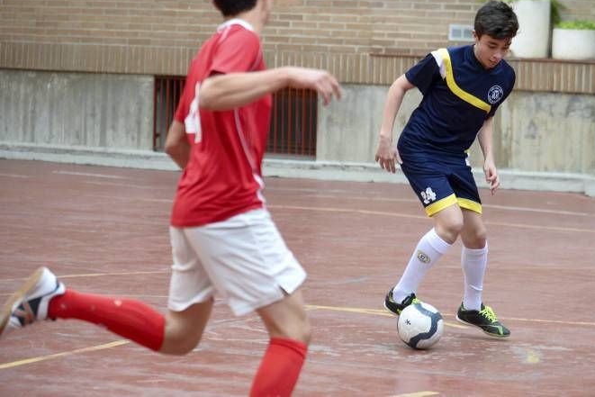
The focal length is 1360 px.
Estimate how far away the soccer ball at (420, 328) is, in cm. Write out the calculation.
Endpoints: (420, 301), (420, 349)
Physical size ≈ 26.6 cm
Size in pixels = 349 - 301 = 48 px
Depth = focal length × physical size / size in pixels = 1360 × 26.6 / 48 = 753.7 cm
